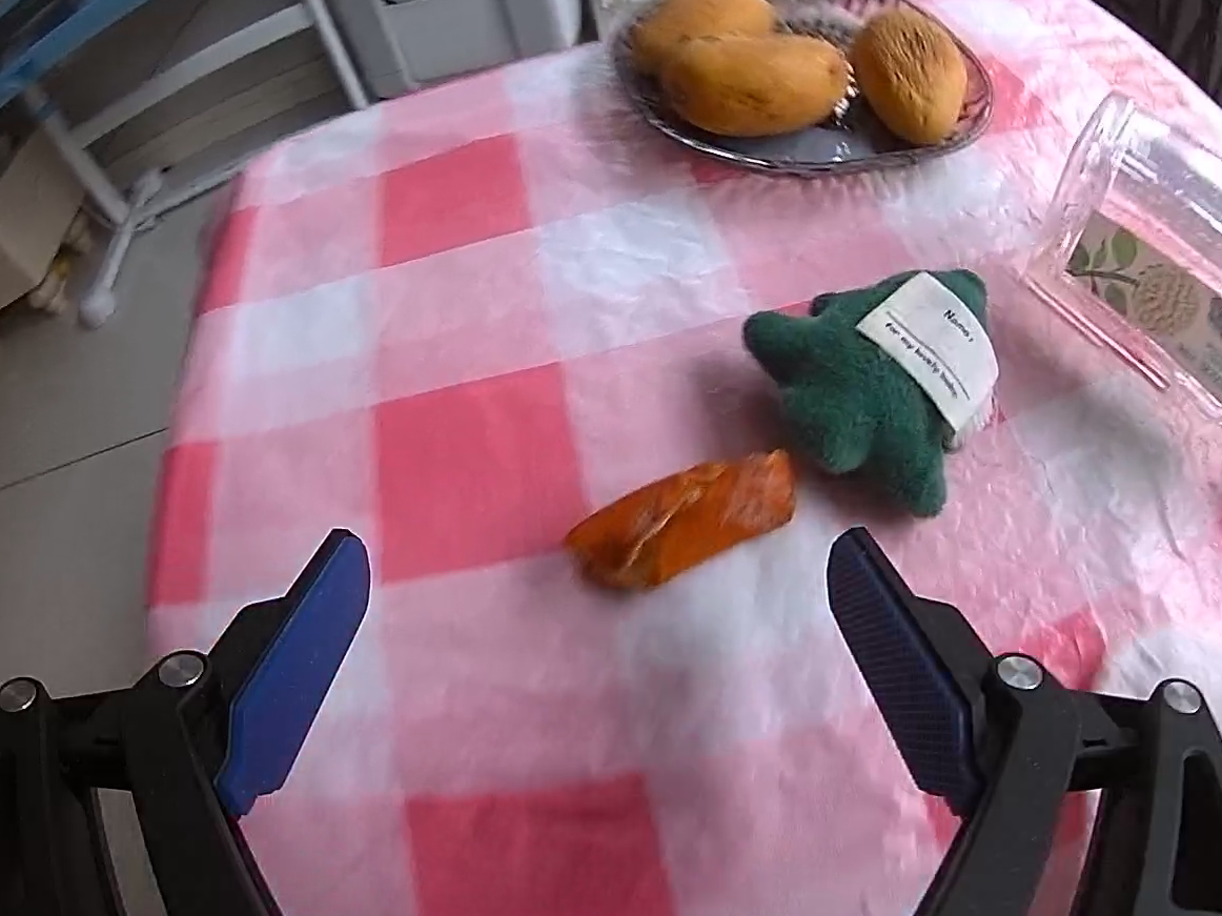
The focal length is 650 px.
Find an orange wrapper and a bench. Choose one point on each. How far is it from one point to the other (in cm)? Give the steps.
Orange wrapper: pixel (684, 522), depth ≈ 13.2 cm
Bench: pixel (494, 269), depth ≈ 20.5 cm
Offset in the image plane ≈ 8.1 cm
Depth offset = 20.5 - 13.2 = 7.3 cm
Distance = √(offset in the image plane² + depth offset²) = √(8.1² + 7.3²) = 10.9 cm
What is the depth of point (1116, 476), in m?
0.131
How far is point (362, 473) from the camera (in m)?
0.170
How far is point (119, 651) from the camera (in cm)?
58.0
